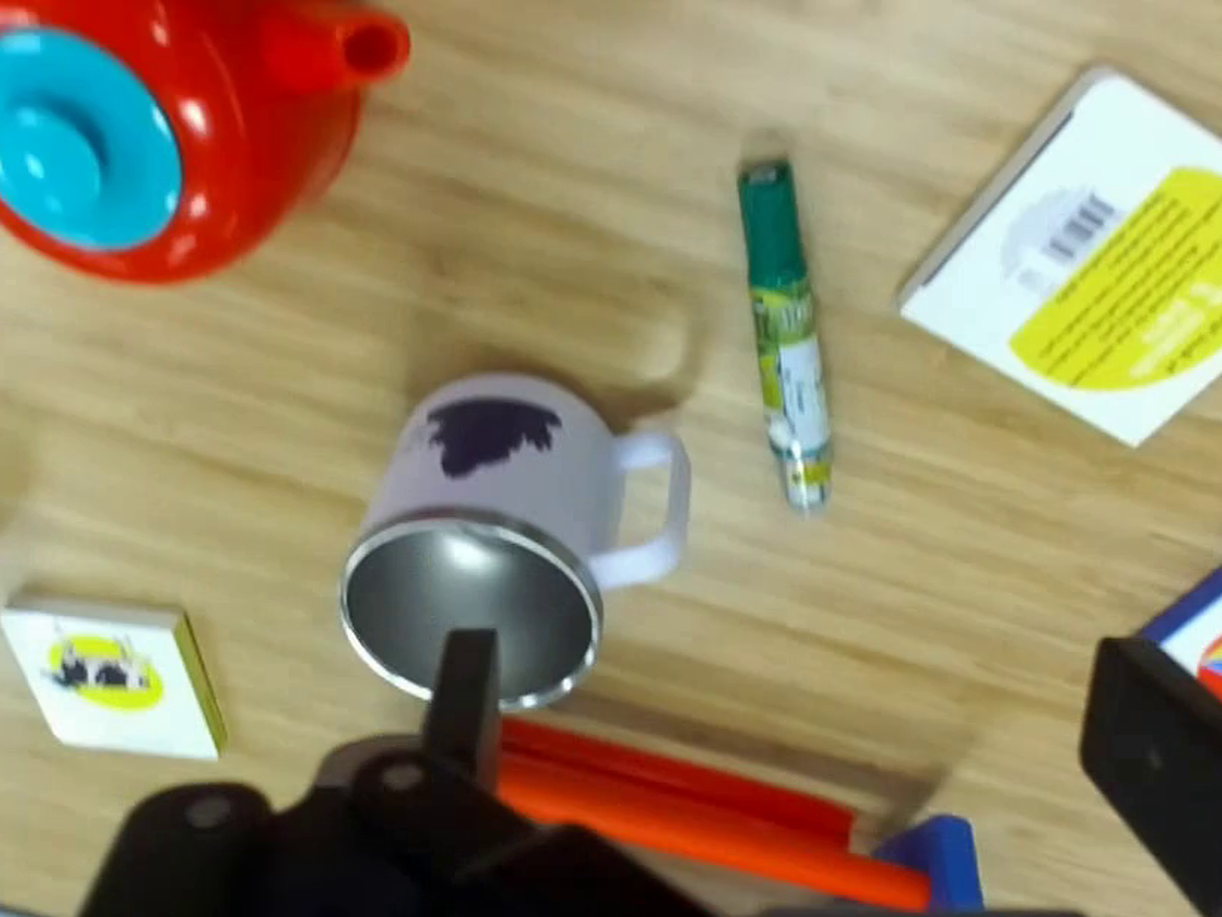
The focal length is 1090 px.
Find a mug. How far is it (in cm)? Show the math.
Pixel: (488, 553)
Edges: (378, 491), (604, 592)
Apparent size = sqrt((604 - 378)^2 + (592 - 491)^2) = 248 px
Physical size: about 8.4 cm
Depth = focal length * physical size / apparent size = 1090 * 8.4 / 248 = 36.9 cm
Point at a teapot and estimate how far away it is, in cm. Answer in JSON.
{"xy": [139, 120], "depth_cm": 27.2}
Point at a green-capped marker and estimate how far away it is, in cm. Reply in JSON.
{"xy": [770, 224], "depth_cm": 34.5}
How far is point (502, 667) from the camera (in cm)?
39.3
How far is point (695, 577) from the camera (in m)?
0.478
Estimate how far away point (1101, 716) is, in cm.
15.8
